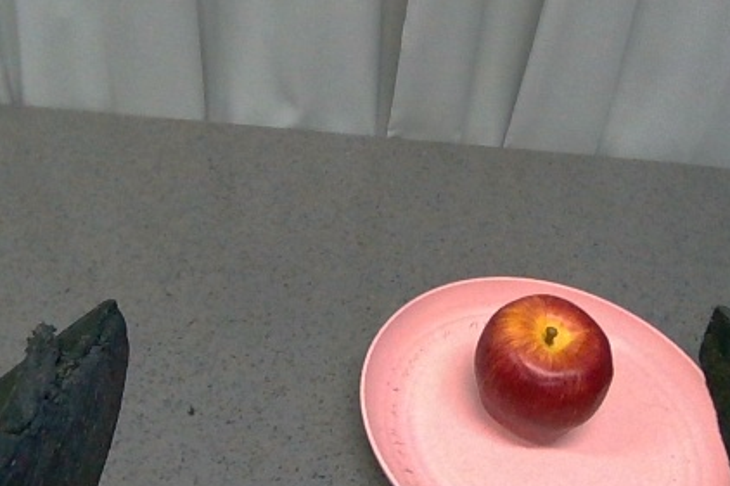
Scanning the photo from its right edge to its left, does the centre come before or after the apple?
after
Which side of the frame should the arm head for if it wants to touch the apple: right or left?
right
